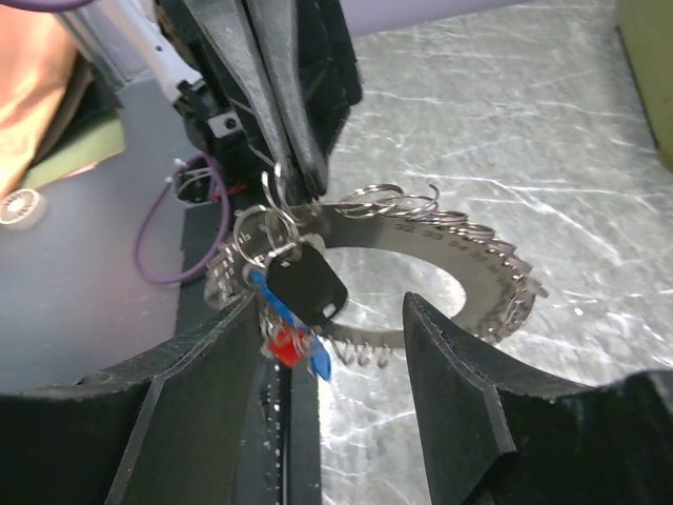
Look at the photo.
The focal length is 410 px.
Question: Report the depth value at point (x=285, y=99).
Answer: 14.1 cm.

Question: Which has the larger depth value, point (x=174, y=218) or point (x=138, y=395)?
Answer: Point (x=174, y=218).

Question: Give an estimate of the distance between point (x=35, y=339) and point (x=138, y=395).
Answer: 53.2 cm.

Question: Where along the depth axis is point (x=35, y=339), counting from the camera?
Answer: 47.5 cm.

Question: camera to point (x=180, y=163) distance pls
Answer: 58.1 cm.

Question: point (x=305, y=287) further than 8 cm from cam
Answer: Yep.

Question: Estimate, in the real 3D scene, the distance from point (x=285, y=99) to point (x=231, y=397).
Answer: 9.6 cm.

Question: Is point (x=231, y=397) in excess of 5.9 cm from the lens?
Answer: Yep.

